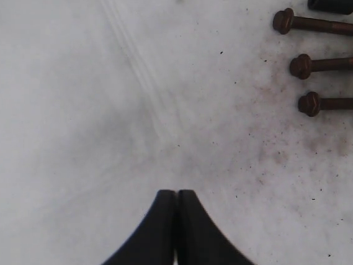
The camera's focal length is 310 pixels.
Distance of the sleeve at 334,1 from the lens in cm? 25
So is the bolts at 328,65 further from the camera than 55cm, would you say? (yes/no) No.
Compute the depth of the spot at pixel 314,116 in camera coordinates. [cm] 26
Not the pixel distance, the real one: how far is the sleeve at 334,1 from the spot at pixel 300,135 in cm? 11
What distance is the spot at pixel 270,191 from the camera at in cm? 26
Can you measure the bolts at 328,65 to the spot at pixel 314,116 in cm? 4
